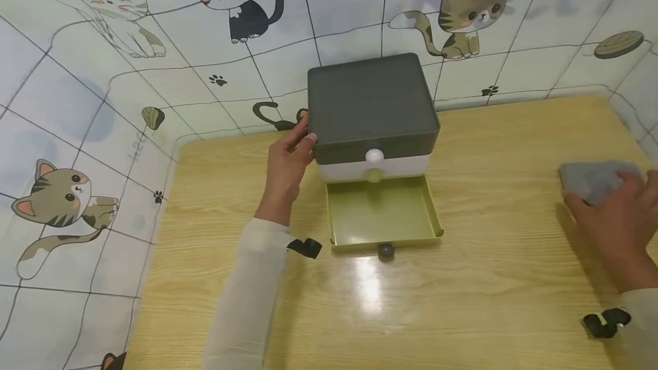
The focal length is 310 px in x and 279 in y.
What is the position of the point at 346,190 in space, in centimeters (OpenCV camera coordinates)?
(3.6, 1.2, 67.1)

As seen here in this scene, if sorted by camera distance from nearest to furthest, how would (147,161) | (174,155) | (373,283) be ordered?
(373,283)
(147,161)
(174,155)

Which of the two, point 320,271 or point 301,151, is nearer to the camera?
point 301,151

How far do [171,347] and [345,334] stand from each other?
32.4cm

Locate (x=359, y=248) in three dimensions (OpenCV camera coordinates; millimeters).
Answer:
(57, 134, 602)

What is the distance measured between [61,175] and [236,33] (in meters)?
0.375

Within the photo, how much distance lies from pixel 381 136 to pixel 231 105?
0.372m

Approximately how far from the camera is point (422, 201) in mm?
635

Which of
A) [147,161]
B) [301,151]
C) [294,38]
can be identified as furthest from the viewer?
[147,161]

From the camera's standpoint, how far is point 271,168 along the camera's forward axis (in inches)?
17.75

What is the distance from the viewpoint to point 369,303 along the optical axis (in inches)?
22.09

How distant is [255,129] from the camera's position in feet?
2.504

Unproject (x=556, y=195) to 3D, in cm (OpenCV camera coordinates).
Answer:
(41.5, 2.0, 60.9)

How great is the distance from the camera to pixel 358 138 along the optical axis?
1.579ft

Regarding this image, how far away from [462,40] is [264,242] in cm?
53.6

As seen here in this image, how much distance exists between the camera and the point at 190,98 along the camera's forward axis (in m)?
0.626

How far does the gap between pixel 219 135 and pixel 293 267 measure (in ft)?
1.376

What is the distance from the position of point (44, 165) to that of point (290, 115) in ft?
1.538

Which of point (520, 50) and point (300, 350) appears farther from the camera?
point (520, 50)

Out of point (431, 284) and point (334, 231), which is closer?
point (431, 284)

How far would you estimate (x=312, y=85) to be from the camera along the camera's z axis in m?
0.544

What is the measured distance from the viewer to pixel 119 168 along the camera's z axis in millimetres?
550

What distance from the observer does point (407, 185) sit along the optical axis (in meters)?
0.660
